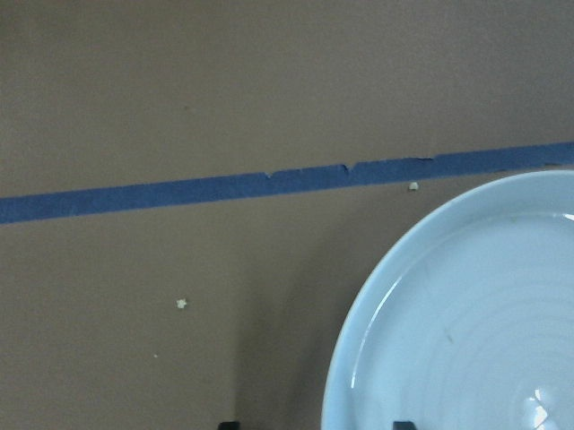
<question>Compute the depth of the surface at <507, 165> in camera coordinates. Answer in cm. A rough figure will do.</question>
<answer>about 17cm</answer>
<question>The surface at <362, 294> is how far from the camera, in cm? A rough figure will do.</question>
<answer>about 15cm</answer>
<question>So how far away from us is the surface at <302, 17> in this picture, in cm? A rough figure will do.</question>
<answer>about 17cm</answer>
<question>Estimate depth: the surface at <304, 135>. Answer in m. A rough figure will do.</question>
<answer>about 0.17m</answer>
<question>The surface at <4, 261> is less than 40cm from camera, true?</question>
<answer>yep</answer>
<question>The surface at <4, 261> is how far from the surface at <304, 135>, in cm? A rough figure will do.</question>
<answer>about 12cm</answer>
